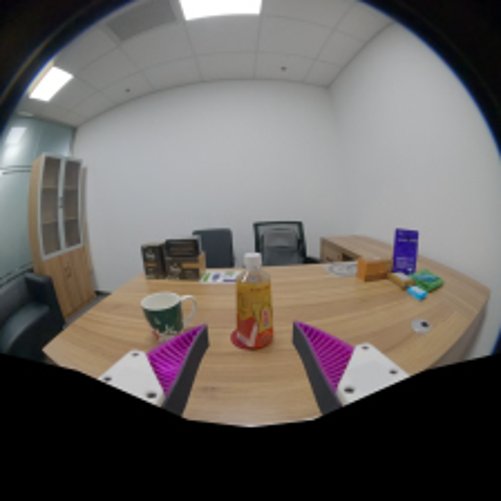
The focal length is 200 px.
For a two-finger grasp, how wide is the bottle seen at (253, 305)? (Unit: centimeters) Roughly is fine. Around 5 centimeters across.
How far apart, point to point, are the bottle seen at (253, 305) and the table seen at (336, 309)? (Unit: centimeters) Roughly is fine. 28 centimeters or so.
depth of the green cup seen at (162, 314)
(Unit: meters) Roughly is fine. 0.33 meters.
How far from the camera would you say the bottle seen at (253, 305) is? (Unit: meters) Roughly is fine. Its depth is about 0.33 meters.
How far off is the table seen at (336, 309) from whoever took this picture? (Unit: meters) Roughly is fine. The table seen at (336, 309) sits about 0.48 meters away.
